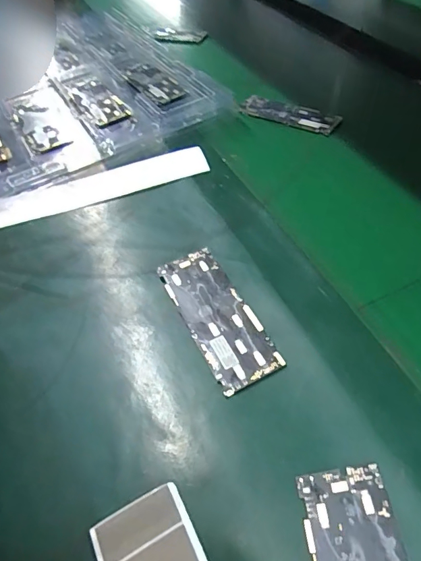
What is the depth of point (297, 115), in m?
0.51
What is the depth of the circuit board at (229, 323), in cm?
30.5
